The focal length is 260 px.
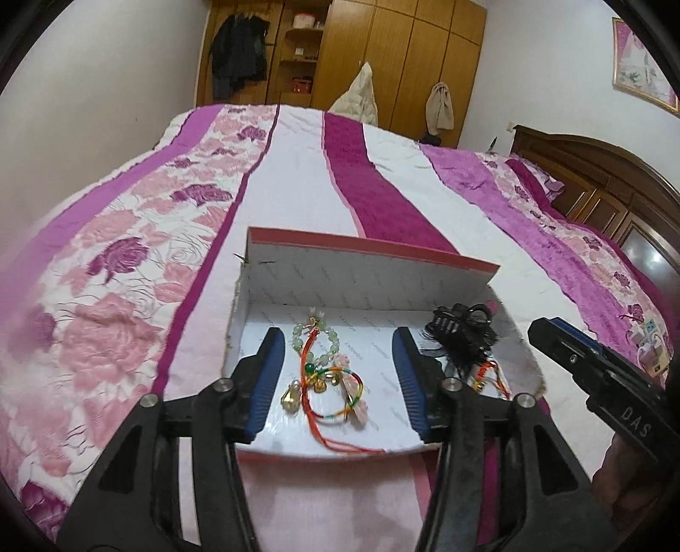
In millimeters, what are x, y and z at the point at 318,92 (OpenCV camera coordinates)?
(-153, -1638, 1993)

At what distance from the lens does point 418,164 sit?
964mm

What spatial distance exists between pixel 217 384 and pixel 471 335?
233 mm

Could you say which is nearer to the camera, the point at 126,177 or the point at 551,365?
the point at 551,365

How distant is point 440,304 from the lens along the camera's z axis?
29.0cm

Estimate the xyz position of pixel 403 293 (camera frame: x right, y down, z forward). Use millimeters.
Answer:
(72, 24, 273)

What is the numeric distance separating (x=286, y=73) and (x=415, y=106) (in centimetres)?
140.3

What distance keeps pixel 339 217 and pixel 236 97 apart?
9.241 ft

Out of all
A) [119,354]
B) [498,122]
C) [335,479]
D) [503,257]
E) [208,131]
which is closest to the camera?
[335,479]

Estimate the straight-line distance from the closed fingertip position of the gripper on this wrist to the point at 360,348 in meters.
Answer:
0.114

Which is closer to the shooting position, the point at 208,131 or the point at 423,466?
the point at 423,466

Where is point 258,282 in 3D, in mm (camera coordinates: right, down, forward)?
(-73, 11, 240)

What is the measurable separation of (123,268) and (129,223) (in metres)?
0.125

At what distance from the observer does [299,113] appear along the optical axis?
97.6 cm

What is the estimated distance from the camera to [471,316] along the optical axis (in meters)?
0.250

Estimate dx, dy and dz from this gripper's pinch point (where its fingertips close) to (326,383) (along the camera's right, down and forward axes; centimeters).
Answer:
(-0.7, 5.6, 6.6)

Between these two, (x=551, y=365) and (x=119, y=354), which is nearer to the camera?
(x=119, y=354)

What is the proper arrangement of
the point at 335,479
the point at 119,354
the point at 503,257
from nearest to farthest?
the point at 335,479
the point at 119,354
the point at 503,257

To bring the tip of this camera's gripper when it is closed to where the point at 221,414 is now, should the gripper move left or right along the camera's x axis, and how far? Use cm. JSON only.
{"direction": "left", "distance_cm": 3.3}

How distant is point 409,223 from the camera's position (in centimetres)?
49.3

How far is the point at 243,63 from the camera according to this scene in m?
1.945

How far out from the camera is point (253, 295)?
249 millimetres

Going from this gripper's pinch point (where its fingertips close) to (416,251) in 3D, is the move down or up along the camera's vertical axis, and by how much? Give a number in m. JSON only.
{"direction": "up", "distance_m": 0.053}

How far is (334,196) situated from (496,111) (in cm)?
228.7

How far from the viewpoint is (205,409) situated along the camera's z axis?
0.202 ft

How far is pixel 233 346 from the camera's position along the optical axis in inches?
6.88

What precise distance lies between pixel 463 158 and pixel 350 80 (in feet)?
4.984
